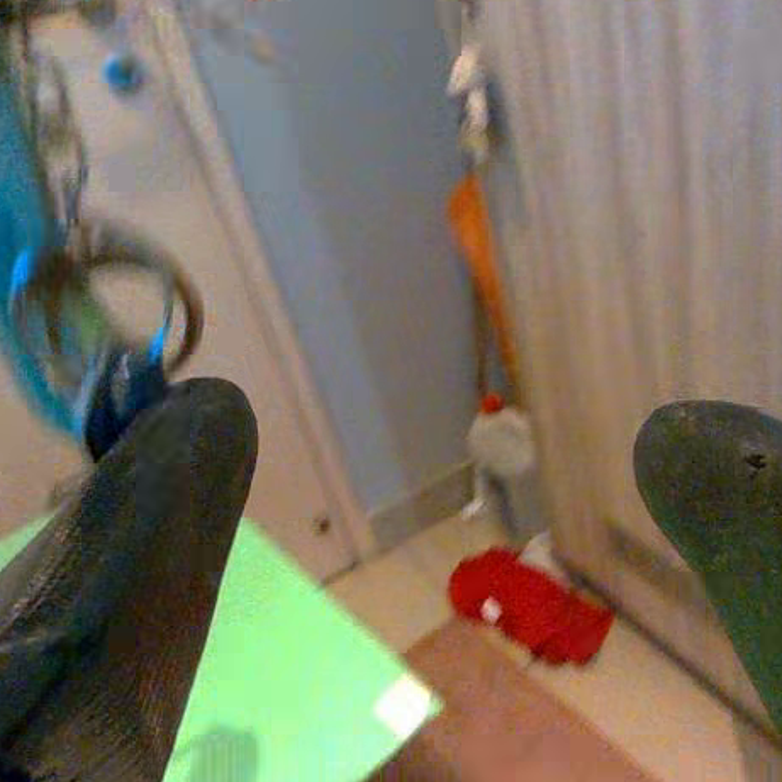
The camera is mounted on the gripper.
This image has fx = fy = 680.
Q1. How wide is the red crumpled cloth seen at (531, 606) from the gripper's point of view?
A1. 119 mm

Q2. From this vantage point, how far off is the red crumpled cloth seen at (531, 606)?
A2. That's 1026 mm.

